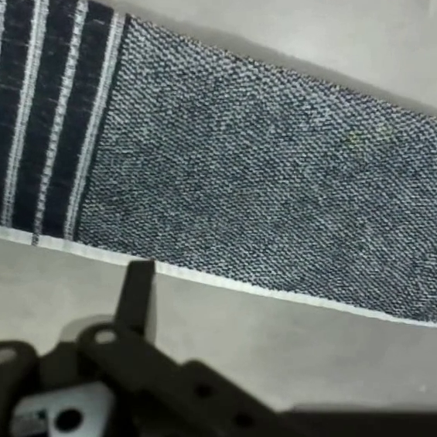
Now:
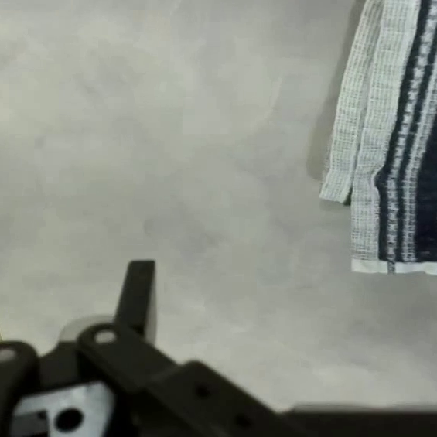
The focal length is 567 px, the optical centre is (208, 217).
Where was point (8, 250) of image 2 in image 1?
out of view
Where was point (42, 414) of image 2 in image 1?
on the gripper
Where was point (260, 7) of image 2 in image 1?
out of view
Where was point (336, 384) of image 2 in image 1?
out of view
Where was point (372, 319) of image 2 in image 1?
out of view
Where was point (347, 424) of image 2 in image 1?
on the gripper
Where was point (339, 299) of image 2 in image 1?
out of view
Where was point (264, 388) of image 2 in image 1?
out of view
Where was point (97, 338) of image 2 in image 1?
on the gripper
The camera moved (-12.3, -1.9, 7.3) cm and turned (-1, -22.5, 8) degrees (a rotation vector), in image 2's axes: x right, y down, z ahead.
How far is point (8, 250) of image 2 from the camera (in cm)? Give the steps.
Match in image 1: out of view, so can't triangulate
Depth by eye ≈ 41.1 cm
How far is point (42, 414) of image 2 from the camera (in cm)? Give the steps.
Match in image 1: it moves with the camera, so can't triangulate
Depth by eye ≈ 11.0 cm
